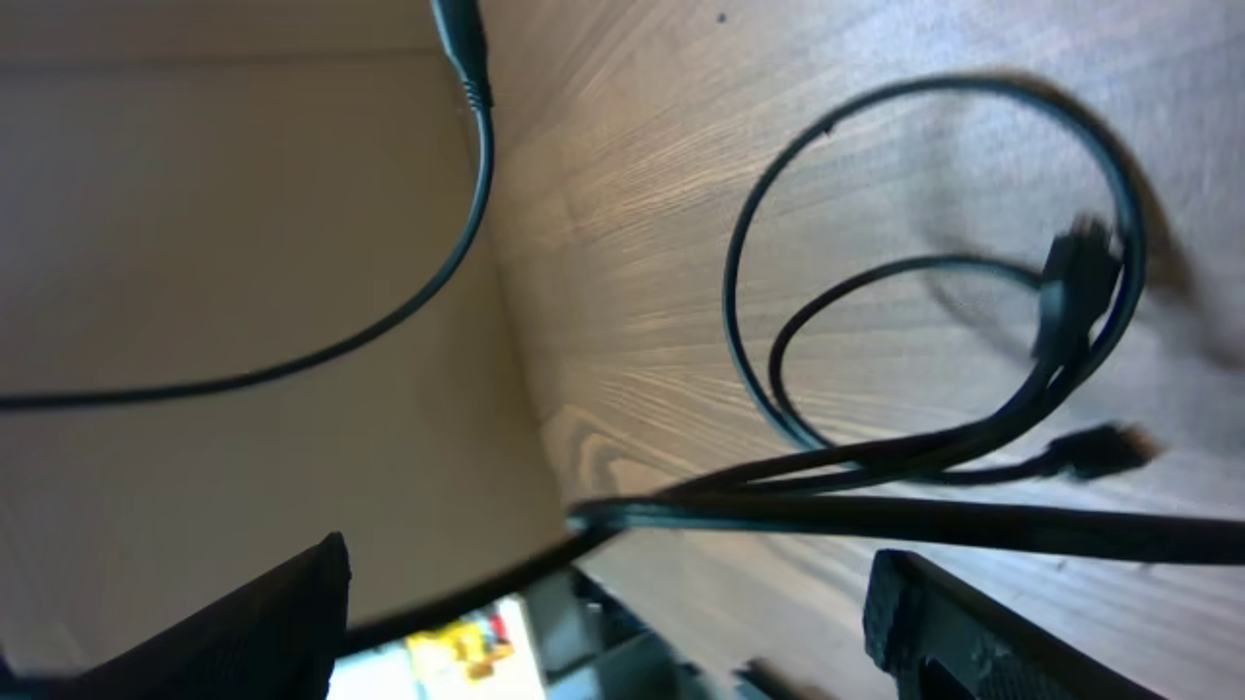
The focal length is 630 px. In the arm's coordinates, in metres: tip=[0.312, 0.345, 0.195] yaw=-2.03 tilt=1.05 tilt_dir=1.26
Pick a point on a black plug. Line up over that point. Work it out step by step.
Black plug: at (1082, 265)
Where the gripper would land: (1232, 286)
Error right in the image ≈ -0.033 m
Error up in the image ≈ -0.003 m
Image right, in the arm's axes = (cos(yaw), sin(yaw)) = (cos(-2.03), sin(-2.03)) = (-0.443, -0.896)
Image up, in the arm's axes = (-sin(yaw), cos(yaw)) = (0.896, -0.443)
Move = error right * image right + error up * image up = -0.033 * (-0.443, -0.896) + (-0.003) * (0.896, -0.443) = (0.012, 0.031) m
Goal = tip + move = (0.312, 0.345) + (0.012, 0.031) = (0.324, 0.376) m
Distance to move = sqrt(0.012^2 + 0.031^2) = 0.033 m
Lined up to begin with (within 0.02 m)? 0.033 >= 0.02, so no
